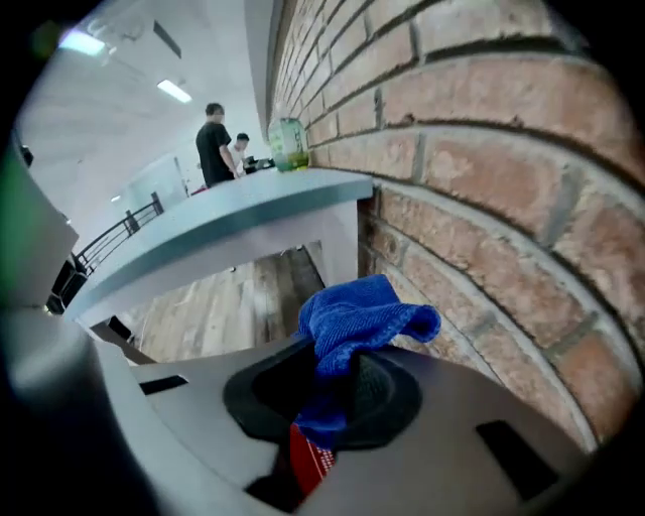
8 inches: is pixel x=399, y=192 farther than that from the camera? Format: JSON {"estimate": false}
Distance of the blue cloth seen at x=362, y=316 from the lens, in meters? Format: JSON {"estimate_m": 0.087}
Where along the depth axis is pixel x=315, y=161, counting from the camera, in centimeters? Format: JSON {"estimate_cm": 37.5}
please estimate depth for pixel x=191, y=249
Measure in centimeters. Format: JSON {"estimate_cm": 14.4}
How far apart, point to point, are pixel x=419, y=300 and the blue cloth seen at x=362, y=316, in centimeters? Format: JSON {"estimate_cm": 13.0}
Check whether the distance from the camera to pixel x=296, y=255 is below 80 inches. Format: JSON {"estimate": true}
